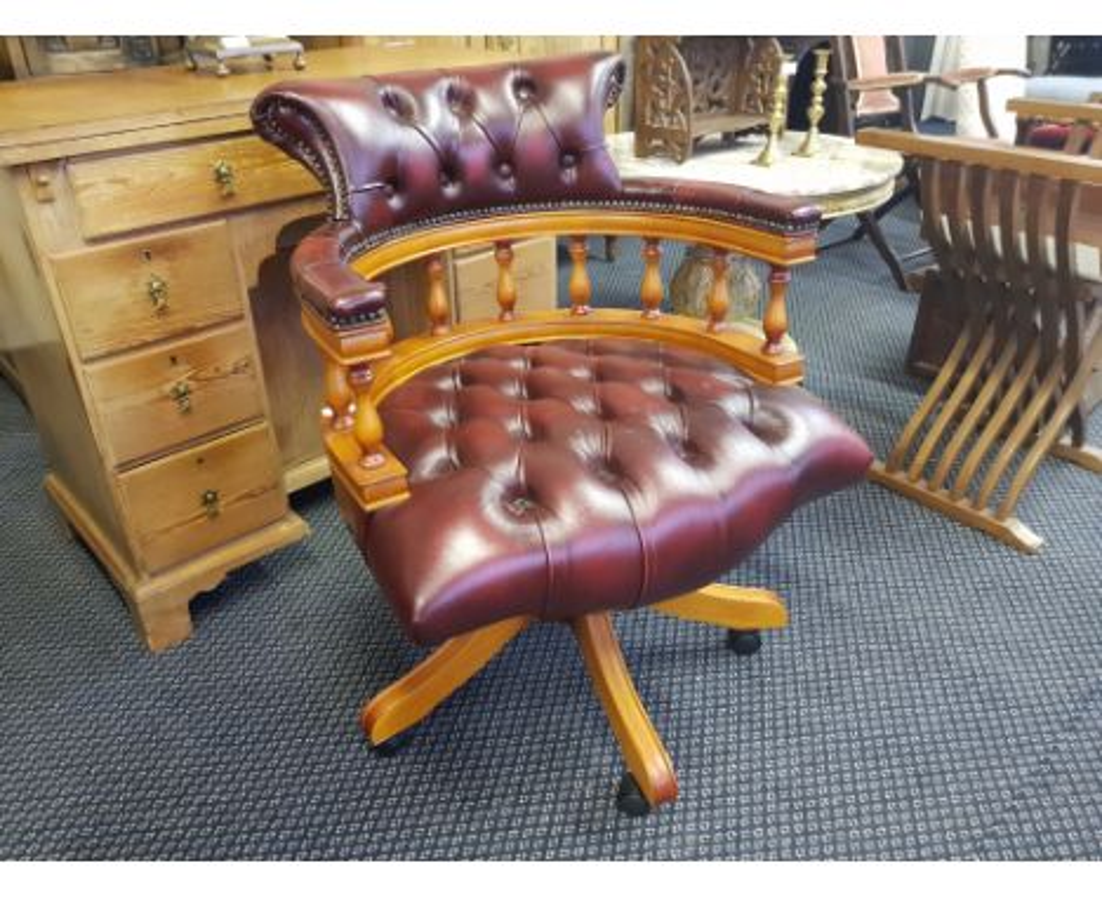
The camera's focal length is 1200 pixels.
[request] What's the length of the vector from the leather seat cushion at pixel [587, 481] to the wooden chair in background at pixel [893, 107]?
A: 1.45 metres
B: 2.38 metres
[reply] B
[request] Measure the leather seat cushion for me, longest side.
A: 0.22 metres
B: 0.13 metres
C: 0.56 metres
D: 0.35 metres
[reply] C
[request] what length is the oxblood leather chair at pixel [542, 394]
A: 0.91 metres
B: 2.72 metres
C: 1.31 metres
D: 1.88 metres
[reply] A
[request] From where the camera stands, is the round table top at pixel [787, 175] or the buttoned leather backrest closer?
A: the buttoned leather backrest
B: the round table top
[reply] A
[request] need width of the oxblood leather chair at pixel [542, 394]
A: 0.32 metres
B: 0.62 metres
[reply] B
